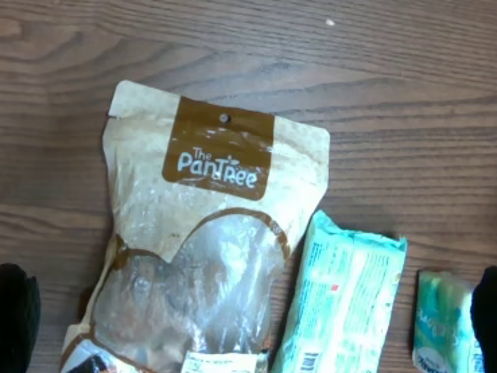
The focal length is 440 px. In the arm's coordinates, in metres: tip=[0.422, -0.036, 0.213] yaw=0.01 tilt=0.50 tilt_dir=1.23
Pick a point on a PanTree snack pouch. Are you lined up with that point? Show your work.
PanTree snack pouch: pixel (220, 168)
Going straight down, the gripper lands at: (185, 192)
Error right in the picture: about 0.023 m
Error up in the picture: about 0.015 m
Picture right, in the arm's axes = (cos(yaw), sin(yaw)) = (cos(0.01), sin(0.01)) = (1.000, 0.010)
Picture up, in the arm's axes = (-sin(yaw), cos(yaw)) = (-0.010, 1.000)
Move = error right * picture right + error up * picture up = 0.023 * (1.000, 0.010) + 0.015 * (-0.010, 1.000) = (0.023, 0.015) m
Target = tip + move = (0.422, -0.036) + (0.023, 0.015) = (0.445, -0.021) m
Distance to move = sqrt(0.023^2 + 0.015^2) = 0.027 m
Lined up (within 0.02 m)? 0.027 >= 0.02, so no
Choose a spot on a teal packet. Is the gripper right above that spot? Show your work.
Teal packet: pixel (352, 265)
Going straight down, the gripper lands at: (185, 192)
Error right in the picture: about 0.115 m
Error up in the picture: about -0.053 m
Picture right, in the arm's axes = (cos(yaw), sin(yaw)) = (cos(0.01), sin(0.01)) = (1.000, 0.010)
Picture up, in the arm's axes = (-sin(yaw), cos(yaw)) = (-0.010, 1.000)
Move = error right * picture right + error up * picture up = 0.115 * (1.000, 0.010) + (-0.053) * (-0.010, 1.000) = (0.116, -0.052) m
Target = tip + move = (0.422, -0.036) + (0.116, -0.052) = (0.538, -0.088) m
Distance to move = sqrt(0.116^2 + (-0.052)^2) = 0.127 m
Lined up (within 0.02 m)? 0.127 >= 0.02, so no
